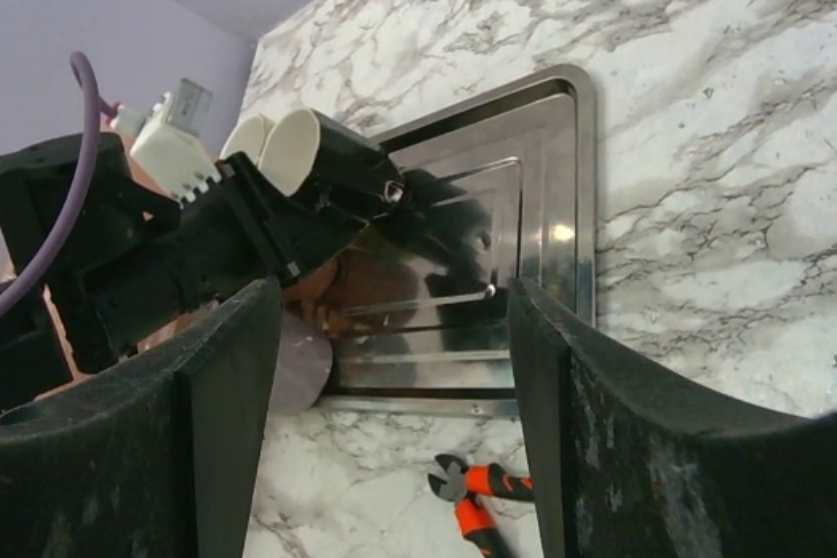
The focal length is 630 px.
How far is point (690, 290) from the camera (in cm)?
36.3
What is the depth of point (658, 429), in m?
0.061
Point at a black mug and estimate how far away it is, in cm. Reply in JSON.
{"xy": [317, 160], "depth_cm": 47.7}
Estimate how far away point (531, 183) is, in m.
0.472
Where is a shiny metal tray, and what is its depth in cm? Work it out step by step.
Position in the image: (497, 167)
Edges: (453, 413), (468, 101)
Apparent span = sqrt((468 - 453)^2 + (413 - 101)^2) = 312 px
Real span: about 25.3 cm
Distance = focal length * real span / apparent span = 630 * 25.3 / 312 = 51.1 cm
